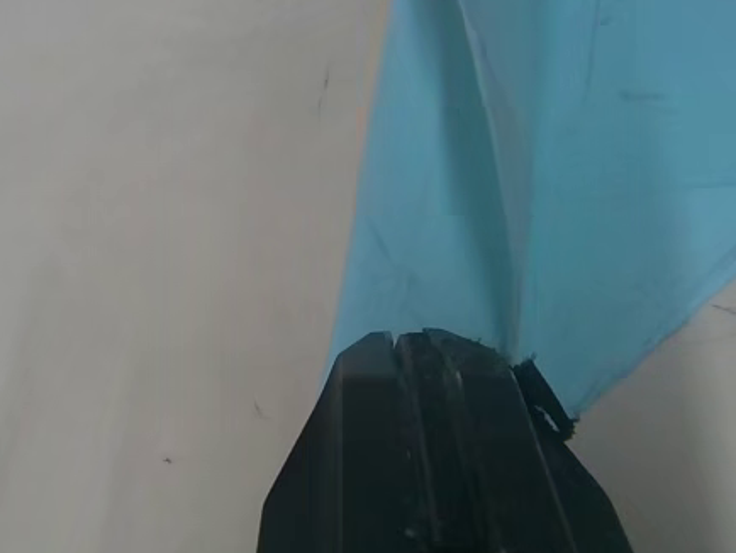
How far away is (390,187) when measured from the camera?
117 millimetres

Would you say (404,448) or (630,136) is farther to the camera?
(630,136)

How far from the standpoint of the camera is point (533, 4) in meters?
0.126

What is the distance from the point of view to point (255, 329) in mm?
116

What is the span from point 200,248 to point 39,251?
1.64 inches

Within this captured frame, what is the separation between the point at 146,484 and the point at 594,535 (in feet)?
0.252

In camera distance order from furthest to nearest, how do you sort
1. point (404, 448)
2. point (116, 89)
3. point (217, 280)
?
1. point (116, 89)
2. point (217, 280)
3. point (404, 448)

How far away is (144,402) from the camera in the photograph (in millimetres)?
117

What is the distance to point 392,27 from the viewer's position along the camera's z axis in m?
0.136

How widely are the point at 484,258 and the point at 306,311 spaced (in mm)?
31

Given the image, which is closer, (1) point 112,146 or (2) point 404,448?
(2) point 404,448

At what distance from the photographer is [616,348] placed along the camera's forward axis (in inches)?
3.72

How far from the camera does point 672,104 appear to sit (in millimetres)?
110

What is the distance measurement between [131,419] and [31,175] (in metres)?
0.073

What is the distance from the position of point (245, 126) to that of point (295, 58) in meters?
0.019

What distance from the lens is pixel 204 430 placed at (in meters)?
0.111

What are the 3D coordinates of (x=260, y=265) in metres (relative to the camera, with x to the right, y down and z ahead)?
(-0.020, -0.002, 0.121)

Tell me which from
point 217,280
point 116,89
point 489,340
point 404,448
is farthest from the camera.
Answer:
point 116,89

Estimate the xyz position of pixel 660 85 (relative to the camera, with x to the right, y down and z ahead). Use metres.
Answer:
(0.049, -0.032, 0.112)

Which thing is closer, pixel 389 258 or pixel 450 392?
pixel 450 392

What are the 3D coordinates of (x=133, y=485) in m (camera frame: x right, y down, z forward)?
(-0.040, 0.035, 0.110)

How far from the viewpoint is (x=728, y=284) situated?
0.310 ft

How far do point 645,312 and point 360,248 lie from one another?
46 millimetres
